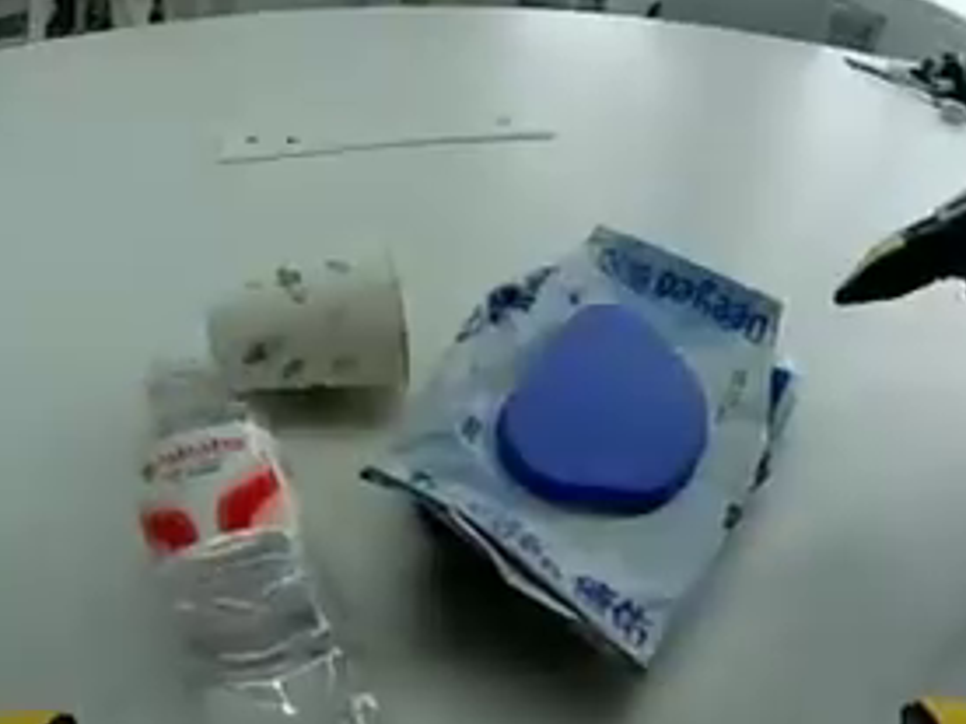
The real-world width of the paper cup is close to 5 cm.
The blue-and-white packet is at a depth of 23 cm.
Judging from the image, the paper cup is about 8 cm long.
